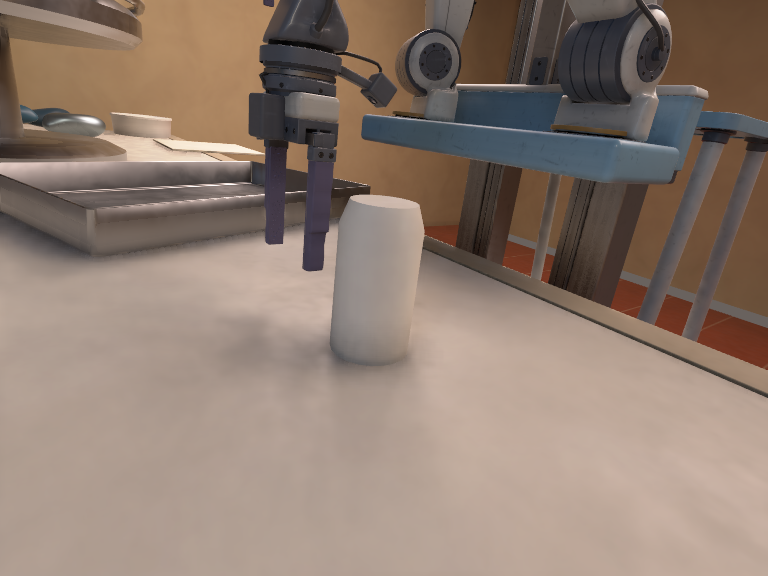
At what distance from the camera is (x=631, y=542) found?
231mm

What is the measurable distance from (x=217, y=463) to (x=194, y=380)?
0.089 metres

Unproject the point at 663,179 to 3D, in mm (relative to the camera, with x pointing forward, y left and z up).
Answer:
(595, -373, 145)

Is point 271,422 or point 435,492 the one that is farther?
point 271,422

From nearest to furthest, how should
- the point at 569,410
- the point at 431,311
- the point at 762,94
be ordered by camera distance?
the point at 569,410
the point at 431,311
the point at 762,94

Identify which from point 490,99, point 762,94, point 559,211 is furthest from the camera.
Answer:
point 559,211

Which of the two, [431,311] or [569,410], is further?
[431,311]

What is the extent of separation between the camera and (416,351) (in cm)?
40.0

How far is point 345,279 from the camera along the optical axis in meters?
0.352

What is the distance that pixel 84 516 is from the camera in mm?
210

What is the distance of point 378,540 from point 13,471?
7.49 inches

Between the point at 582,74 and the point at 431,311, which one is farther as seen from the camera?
the point at 582,74

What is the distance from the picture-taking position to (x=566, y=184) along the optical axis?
15.227ft

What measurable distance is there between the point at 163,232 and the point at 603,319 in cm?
56.1

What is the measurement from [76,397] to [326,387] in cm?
16.2

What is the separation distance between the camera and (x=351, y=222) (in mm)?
338

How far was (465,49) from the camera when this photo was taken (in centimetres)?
463.2

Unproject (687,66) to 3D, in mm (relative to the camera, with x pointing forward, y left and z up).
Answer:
(3659, -2493, 1819)

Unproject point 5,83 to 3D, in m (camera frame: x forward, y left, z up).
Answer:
(1.078, 0.916, 0.495)

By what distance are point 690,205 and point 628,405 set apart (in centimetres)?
59.7

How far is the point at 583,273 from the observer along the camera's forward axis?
80.4cm

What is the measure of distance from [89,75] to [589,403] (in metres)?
3.669

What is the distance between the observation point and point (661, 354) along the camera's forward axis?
0.453m
